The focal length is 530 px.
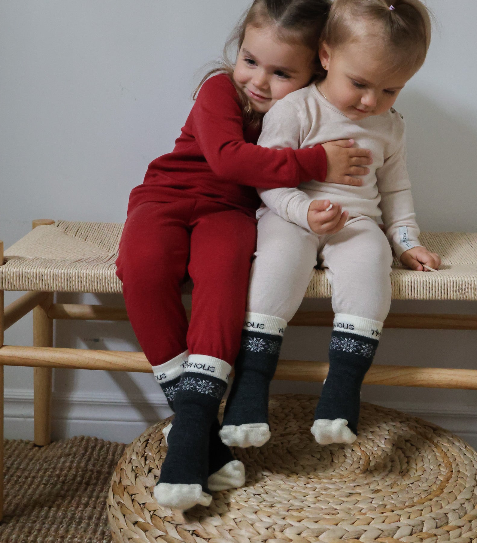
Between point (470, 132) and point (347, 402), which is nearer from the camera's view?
point (347, 402)

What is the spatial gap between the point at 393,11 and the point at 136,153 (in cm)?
55

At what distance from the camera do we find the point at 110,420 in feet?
3.81

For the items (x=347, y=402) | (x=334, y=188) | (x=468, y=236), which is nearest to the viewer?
(x=347, y=402)

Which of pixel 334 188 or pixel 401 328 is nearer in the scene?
pixel 334 188

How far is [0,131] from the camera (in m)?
1.05

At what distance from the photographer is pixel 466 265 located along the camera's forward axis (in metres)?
0.83

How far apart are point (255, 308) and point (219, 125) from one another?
286 mm

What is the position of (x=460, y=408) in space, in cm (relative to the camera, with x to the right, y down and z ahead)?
(48, 30, 114)

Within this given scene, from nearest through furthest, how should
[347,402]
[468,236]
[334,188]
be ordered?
[347,402] → [334,188] → [468,236]

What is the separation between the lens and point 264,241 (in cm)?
74

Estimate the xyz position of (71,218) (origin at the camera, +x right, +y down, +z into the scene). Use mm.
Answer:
(-344, -110, 1095)

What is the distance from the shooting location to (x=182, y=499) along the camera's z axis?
59 cm

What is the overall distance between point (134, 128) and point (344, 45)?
1.54 feet

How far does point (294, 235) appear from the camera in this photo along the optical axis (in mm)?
734

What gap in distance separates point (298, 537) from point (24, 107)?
90cm

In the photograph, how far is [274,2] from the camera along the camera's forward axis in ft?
2.54

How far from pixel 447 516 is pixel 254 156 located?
0.52m

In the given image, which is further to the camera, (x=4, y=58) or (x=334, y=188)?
(x=4, y=58)

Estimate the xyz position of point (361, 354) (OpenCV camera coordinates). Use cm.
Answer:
(16, 11, 68)

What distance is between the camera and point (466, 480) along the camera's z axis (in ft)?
2.35

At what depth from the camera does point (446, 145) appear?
1.04 m

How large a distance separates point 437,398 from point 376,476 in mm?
430
